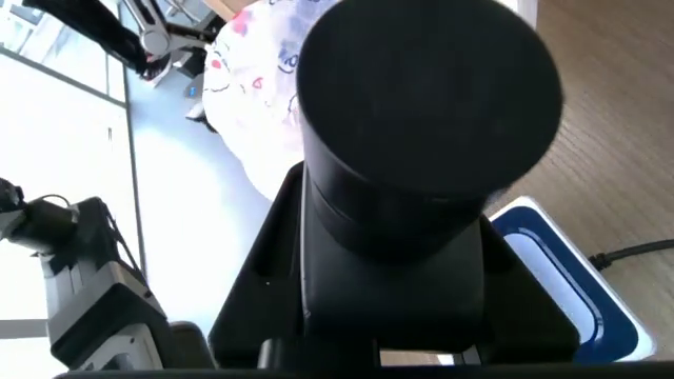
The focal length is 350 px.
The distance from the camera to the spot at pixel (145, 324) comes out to 49 cm.
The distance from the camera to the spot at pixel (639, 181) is 22 cm.
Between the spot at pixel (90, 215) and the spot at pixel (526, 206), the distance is 69 cm.
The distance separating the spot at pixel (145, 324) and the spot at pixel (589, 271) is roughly 53 cm.
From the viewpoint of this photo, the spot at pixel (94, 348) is 49 cm away.
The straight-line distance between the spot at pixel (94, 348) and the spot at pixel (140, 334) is 9 cm.
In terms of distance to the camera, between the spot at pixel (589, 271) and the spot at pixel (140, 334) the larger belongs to the spot at pixel (140, 334).
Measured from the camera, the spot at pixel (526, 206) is 20 cm away.
